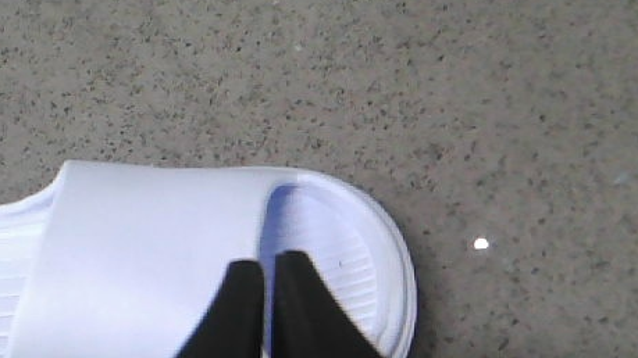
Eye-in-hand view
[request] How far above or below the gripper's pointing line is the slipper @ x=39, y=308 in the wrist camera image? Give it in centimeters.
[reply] 6.1 centimeters down
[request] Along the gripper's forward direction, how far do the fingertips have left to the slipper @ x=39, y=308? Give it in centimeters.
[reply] Around 8.4 centimeters
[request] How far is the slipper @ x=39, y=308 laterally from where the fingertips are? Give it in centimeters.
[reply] 7.2 centimeters left
